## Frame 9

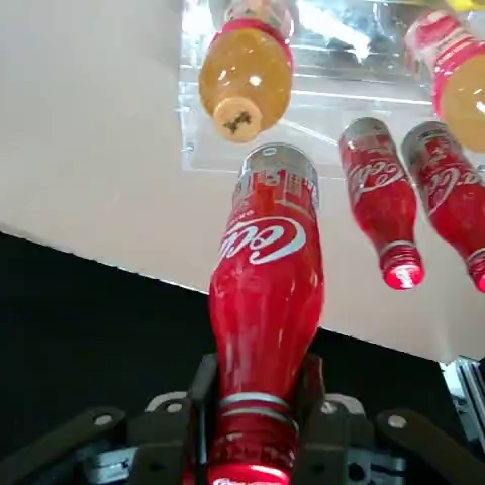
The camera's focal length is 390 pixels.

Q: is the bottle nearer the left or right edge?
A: right
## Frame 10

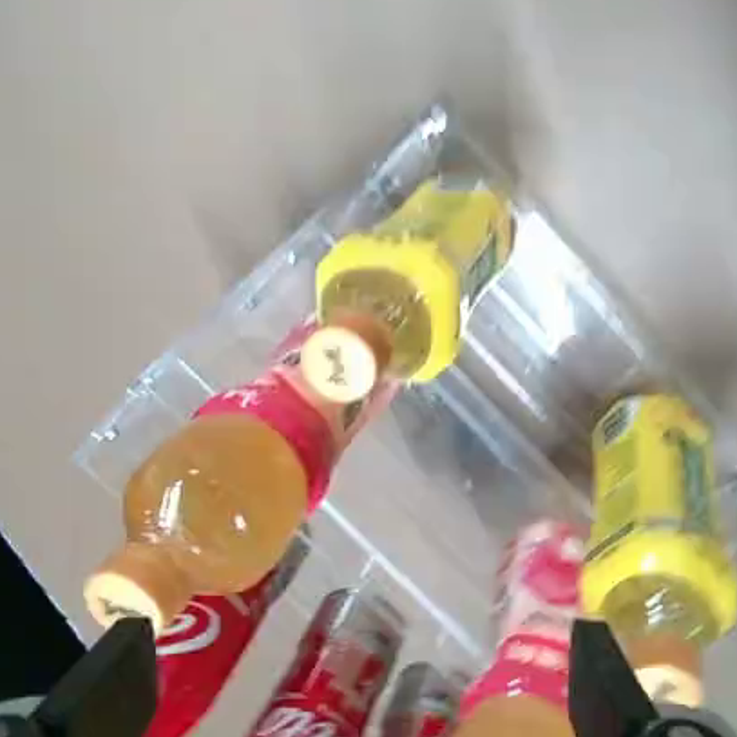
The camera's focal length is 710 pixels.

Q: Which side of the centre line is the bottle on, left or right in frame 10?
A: left
